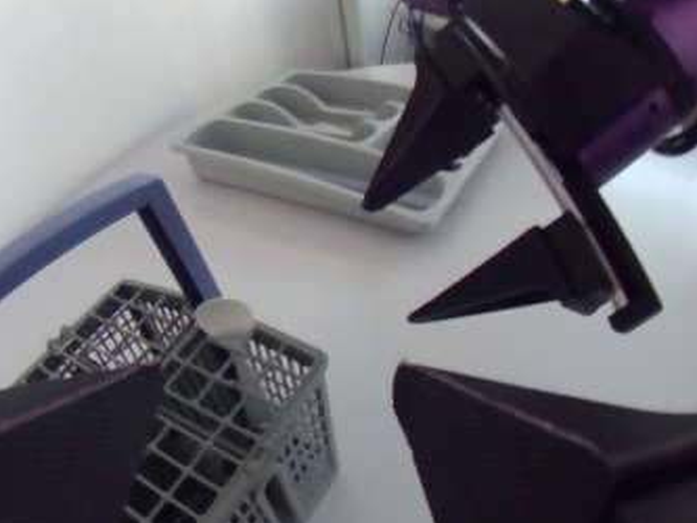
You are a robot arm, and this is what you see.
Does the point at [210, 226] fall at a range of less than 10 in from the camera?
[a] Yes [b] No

[b] No

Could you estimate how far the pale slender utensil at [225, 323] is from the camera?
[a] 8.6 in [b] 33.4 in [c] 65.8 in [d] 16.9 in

[a] 8.6 in

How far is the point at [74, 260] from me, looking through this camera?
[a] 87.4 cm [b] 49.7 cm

[b] 49.7 cm

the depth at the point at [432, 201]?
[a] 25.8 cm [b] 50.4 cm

[b] 50.4 cm

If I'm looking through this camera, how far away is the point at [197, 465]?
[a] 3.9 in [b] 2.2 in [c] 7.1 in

[c] 7.1 in

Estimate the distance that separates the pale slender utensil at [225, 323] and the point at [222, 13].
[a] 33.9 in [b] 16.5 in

[a] 33.9 in

